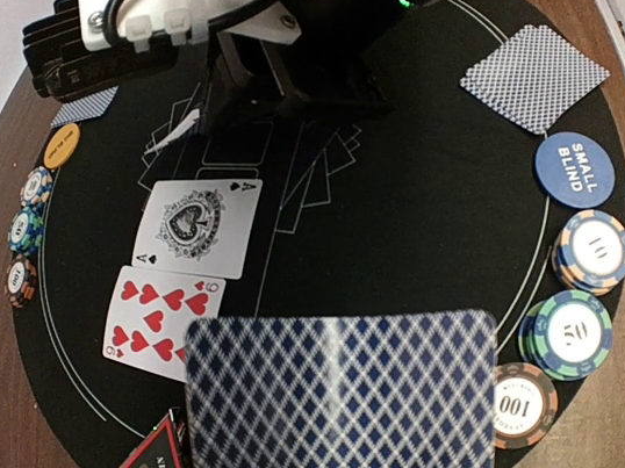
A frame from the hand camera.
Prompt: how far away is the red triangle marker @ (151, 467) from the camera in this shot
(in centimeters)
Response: Somewhere near 17.8 cm.

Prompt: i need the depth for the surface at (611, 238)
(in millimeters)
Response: Around 151 mm.

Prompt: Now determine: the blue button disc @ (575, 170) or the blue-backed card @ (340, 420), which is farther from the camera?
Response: The blue button disc is more distant.

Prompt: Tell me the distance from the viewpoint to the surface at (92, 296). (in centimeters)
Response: Looks like 24.2 cm.

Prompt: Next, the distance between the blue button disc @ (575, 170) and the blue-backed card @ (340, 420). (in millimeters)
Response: Roughly 192 mm in a straight line.

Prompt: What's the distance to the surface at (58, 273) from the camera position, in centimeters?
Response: Around 26.2 cm.

